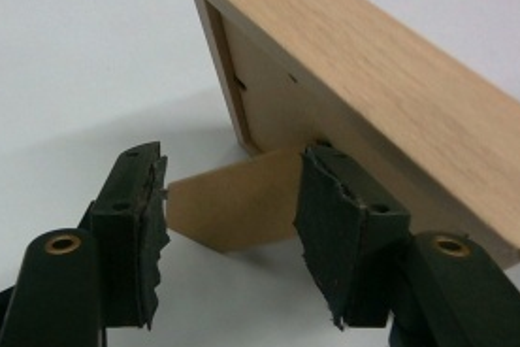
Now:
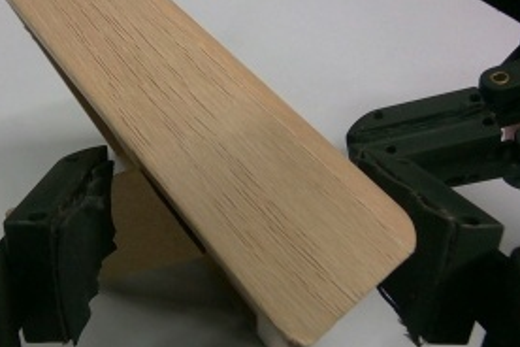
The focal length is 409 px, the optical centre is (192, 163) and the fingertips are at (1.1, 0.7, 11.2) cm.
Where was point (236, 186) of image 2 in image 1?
[453, 137]
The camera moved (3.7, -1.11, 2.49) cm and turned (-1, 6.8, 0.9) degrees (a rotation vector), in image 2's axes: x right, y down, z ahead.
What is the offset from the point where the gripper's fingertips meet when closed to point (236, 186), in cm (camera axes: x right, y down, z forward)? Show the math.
Same point in image 1: (453, 137)
Lens distortion: small
Without the rotation = (453, 137) rotated by (1, -6.8, -0.9) degrees = (389, 128)
Parallax in x = 389 − 236 = 153 px
Pixels from centre = 389 − 192 = 197 px
Depth = (focal length × move right − pixels from centre × move ahead) / parallax = (409 × 3.7 − 197 × 2.49) / 153 = (1513.3 − 490.53) / 153 = 1022.77 / 153 = 6.7 cm
Right of the camera = (x − centre x) × depth / focal length = (236 − 192) × 6.7 / 409 = 0.7 cm
Down from the camera = (y − centre y) × depth / focal length = (186 − 163) × 6.7 / 409 = 0.4 cm
Offset = (right, down, depth) − fingertips = (0.7, 0.4, 6.7) − (1.1, 0.7, 11.2) = (-0.4, -0.3, -4.5) cm
If I closed now, would that point be between the fingertips? maybe
